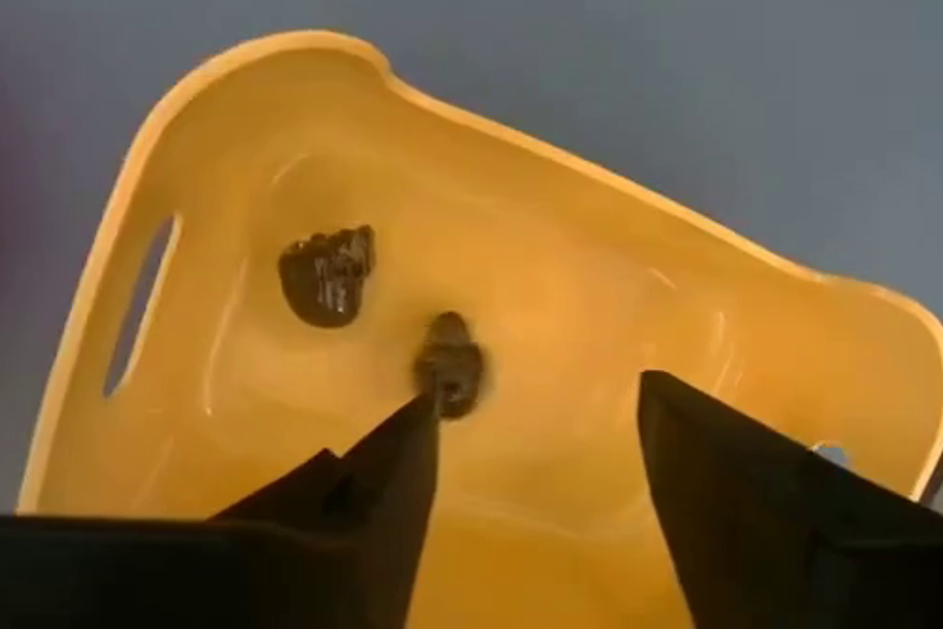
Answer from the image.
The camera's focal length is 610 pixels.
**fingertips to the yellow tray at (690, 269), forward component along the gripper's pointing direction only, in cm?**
About 5.2 cm.

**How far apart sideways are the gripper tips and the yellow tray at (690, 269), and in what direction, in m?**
It comes to 0.046 m to the right.

